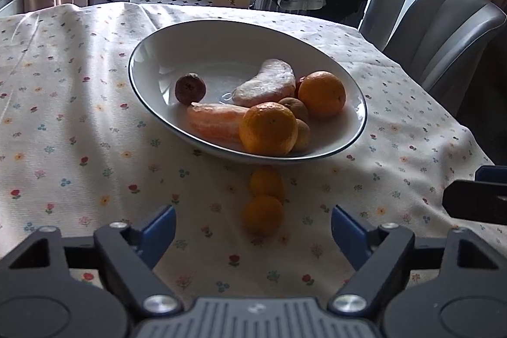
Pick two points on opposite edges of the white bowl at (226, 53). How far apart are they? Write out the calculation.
Real span ≈ 19.8 cm
Opposite edges: (129, 62), (364, 125)
Span in pixels = √((364 − 129)² + (125 − 62)²) = 243 px
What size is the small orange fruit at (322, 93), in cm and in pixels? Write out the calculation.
Real span ≈ 4.1 cm
Opposite edges: (310, 74), (336, 115)
Span in pixels = √((336 − 310)² + (115 − 74)²) = 49 px
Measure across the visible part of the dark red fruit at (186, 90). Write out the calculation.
Real span ≈ 2.6 cm
Opposite edges: (175, 96), (204, 82)
Span in pixels = √((204 − 175)² + (96 − 82)²) = 32 px
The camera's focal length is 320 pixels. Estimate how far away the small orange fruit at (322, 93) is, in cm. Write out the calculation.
Distance from the camera = focal length × real span / span in pixels = 320 × 4.1 / 49 = 26.8 cm
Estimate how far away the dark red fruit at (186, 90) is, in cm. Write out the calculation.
Distance from the camera = focal length × real span / span in pixels = 320 × 2.6 / 32 = 26.0 cm
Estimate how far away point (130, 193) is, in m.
0.198
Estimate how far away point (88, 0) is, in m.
1.393
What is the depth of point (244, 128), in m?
0.217
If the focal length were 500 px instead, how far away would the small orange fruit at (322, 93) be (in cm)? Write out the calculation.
Distance from the camera = focal length × real span / span in pixels = 500 × 4.1 / 49 = 41.8 cm
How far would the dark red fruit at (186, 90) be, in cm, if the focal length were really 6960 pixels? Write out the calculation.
Distance from the camera = focal length × real span / span in pixels = 6960 × 2.6 / 32 = 565.5 cm
